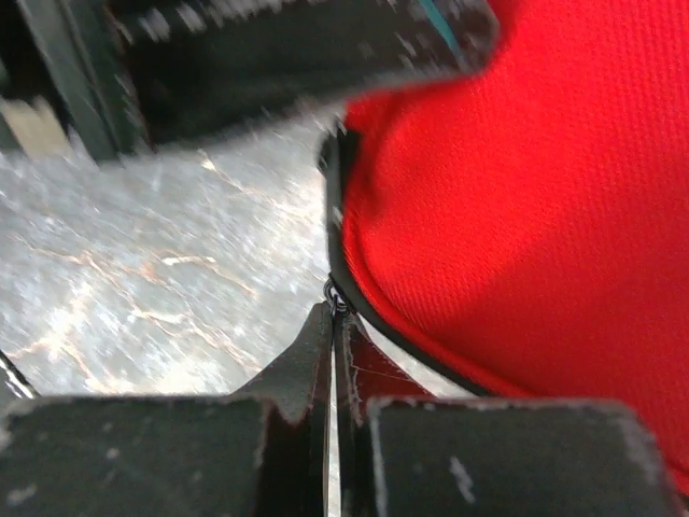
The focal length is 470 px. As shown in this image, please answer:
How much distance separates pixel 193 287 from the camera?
0.255 meters

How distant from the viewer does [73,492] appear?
0.099ft

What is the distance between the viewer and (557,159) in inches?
4.11

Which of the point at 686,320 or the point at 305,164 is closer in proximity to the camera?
the point at 686,320

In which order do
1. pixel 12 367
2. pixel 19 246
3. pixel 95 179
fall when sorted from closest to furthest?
pixel 95 179, pixel 19 246, pixel 12 367

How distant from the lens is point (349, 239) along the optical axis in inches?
4.83

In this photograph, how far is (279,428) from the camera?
0.132 ft

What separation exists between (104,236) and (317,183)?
0.452 feet

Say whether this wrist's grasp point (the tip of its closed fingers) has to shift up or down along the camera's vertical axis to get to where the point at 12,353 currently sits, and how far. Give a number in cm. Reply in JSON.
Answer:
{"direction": "down", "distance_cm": 4.8}

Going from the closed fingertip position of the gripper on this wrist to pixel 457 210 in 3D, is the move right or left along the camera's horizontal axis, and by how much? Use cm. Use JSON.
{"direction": "right", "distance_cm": 3.1}

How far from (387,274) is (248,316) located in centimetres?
14.3

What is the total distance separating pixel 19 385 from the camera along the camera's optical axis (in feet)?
1.038

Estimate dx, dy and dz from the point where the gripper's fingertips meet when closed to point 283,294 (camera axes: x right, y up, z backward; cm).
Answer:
(-2.8, -0.1, -8.9)

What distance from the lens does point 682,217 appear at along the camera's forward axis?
9.8cm

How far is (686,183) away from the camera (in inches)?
3.83

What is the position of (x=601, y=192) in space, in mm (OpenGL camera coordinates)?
(56, 15, -102)

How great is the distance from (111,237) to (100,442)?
0.266 m

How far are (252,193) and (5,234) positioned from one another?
0.185 metres

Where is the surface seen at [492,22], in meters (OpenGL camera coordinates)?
(0.032, 0.051, -0.100)

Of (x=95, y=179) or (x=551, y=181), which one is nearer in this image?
(x=551, y=181)

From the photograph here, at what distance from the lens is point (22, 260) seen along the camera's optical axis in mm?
295

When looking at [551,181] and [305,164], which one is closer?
[551,181]

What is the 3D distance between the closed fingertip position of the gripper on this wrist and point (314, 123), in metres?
0.107

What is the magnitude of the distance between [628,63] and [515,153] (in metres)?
0.028

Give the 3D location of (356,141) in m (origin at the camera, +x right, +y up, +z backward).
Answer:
(0.003, 0.030, -0.121)

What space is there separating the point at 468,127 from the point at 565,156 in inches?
0.88

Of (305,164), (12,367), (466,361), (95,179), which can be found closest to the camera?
(466,361)
